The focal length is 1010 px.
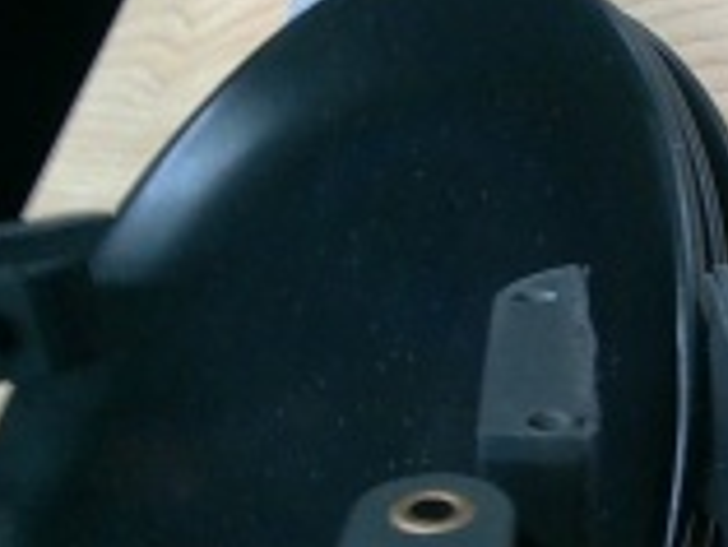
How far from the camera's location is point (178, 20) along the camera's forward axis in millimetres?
434

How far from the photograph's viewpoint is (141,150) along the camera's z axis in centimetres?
40.9

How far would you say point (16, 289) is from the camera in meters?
0.22

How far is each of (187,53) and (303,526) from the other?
0.810 ft

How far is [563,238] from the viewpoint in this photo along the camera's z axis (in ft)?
0.56

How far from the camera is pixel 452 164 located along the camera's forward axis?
0.20 m

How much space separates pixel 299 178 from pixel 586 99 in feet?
0.31

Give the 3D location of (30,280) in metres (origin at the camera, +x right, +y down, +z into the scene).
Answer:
(-0.066, 0.002, 0.224)

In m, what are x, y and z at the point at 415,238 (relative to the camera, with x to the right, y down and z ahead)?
(0.012, -0.007, 0.215)

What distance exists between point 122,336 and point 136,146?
161 mm

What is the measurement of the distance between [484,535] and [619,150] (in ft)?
0.34

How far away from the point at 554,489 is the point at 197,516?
180 mm

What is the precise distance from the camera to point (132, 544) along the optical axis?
0.25 m

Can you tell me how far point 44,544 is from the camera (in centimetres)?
26.0

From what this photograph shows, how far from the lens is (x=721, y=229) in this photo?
12.5 cm

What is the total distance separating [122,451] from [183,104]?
0.17m

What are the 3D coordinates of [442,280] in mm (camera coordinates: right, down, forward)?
(17, 1, 204)

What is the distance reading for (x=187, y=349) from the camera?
263 mm
